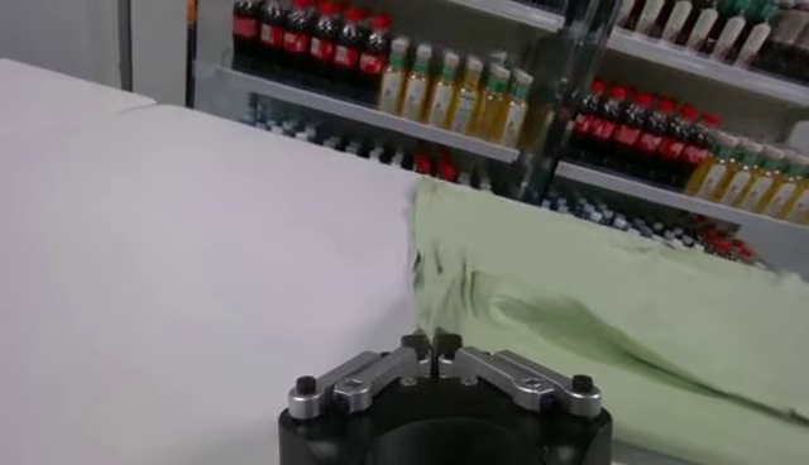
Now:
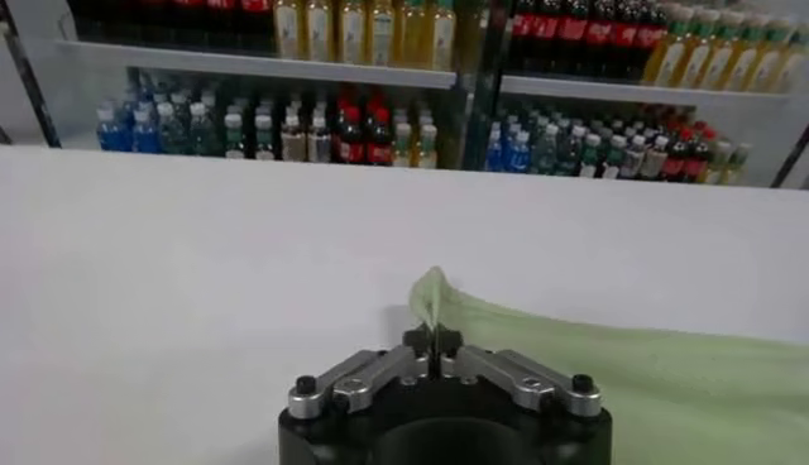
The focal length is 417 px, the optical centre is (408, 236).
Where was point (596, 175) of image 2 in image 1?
hidden
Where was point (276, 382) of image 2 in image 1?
[390, 270]
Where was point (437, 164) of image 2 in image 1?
hidden
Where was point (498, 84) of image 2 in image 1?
[554, 167]
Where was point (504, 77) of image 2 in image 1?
[561, 163]
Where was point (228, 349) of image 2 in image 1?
[362, 248]
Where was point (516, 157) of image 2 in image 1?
hidden
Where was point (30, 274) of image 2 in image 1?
[247, 185]
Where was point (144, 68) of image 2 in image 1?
[266, 98]
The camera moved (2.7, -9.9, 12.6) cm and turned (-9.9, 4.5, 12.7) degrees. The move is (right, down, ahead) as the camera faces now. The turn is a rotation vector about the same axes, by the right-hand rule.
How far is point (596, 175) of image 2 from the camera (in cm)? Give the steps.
In image 1: hidden, so can't triangulate
Depth by eye ≈ 127.5 cm
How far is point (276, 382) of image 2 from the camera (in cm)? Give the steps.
In image 1: (390, 270)
Lens distortion: small
Without the rotation = (390, 270) rotated by (9.9, -4.5, -12.7) degrees = (357, 205)
Disparity in y = 205 - 382 = -177 px
Pixels from centre = 205 - 236 = -31 px
Depth = (focal length × move down - pixels from centre × move ahead) / disparity = (417 × (-9.9) - (-31) × 12.6) / (-177) = (-4128.3 - (-390.6)) / (-177) = -3737.7 / (-177) = 21.1 cm
